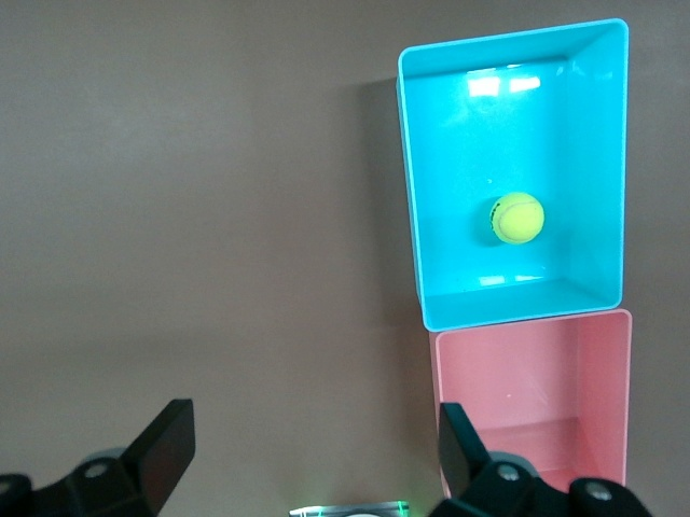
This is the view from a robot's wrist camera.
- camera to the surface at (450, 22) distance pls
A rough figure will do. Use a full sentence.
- The surface at (450, 22) appears at a camera distance of 51 centimeters.
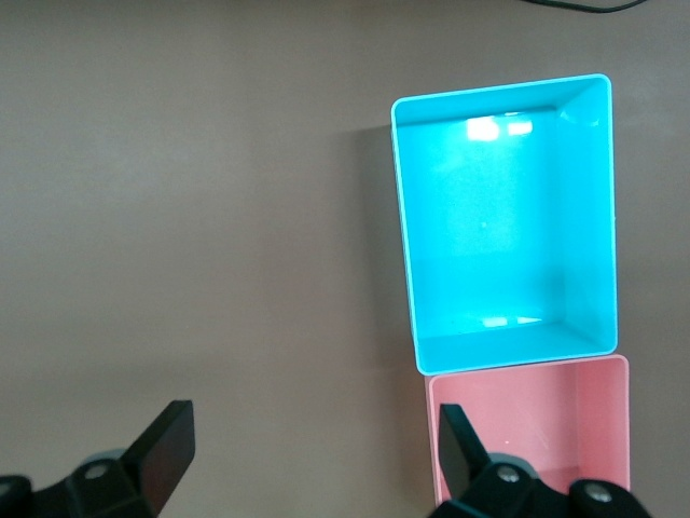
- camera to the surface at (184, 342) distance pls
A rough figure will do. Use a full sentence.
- The surface at (184, 342) appears at a camera distance of 59 centimeters.
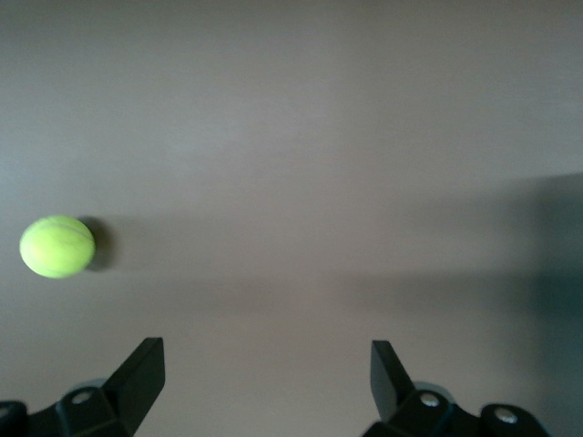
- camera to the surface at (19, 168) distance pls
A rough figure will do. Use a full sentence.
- The surface at (19, 168) appears at a camera distance of 42 centimeters.
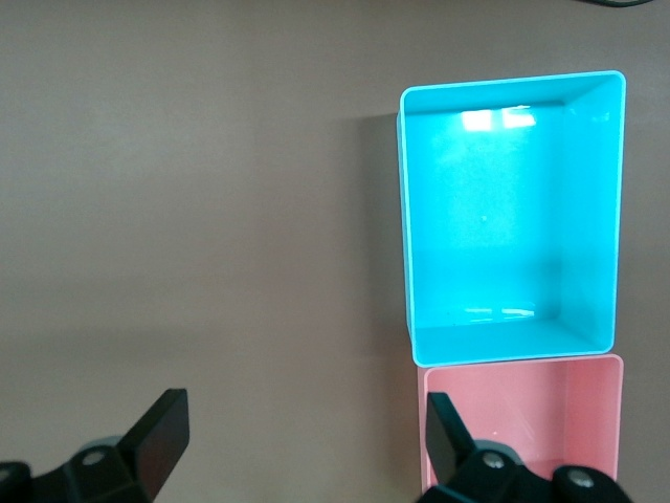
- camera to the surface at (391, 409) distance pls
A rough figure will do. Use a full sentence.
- The surface at (391, 409) appears at a camera distance of 60 centimeters.
